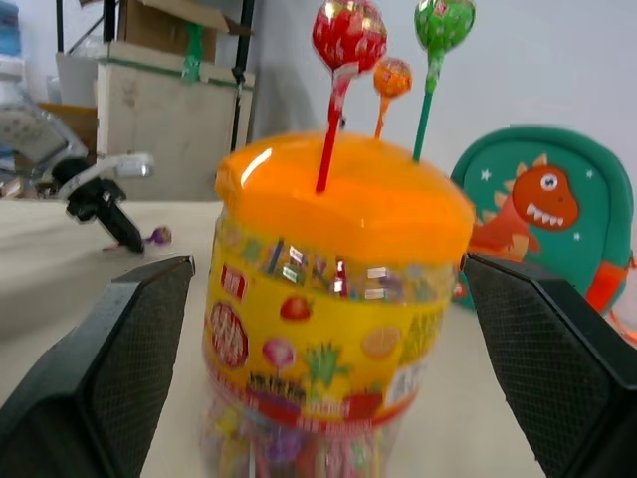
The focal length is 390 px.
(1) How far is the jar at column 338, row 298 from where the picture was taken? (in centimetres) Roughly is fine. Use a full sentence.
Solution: The depth at the jar at column 338, row 298 is 17 centimeters.
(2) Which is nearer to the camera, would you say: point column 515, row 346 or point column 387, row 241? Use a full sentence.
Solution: Of point column 515, row 346 and point column 387, row 241, the camera is closer to point column 515, row 346.
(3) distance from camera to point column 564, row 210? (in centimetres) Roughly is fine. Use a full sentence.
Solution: Point column 564, row 210 sits 49 centimeters from the camera.
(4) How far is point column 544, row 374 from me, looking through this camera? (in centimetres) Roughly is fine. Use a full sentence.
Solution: Point column 544, row 374 appears at a camera distance of 7 centimeters.
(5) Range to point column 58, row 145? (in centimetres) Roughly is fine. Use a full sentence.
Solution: Measured from the camera, point column 58, row 145 is 44 centimeters away.
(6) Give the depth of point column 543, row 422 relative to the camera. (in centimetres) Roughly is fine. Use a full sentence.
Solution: The distance from the camera to point column 543, row 422 is 7 centimeters.
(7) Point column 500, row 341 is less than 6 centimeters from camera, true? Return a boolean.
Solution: False
